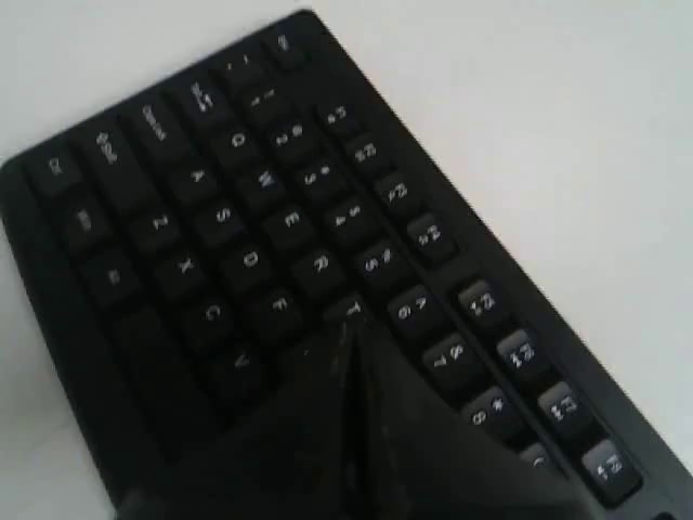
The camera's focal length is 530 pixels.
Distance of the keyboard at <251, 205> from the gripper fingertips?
8.3cm
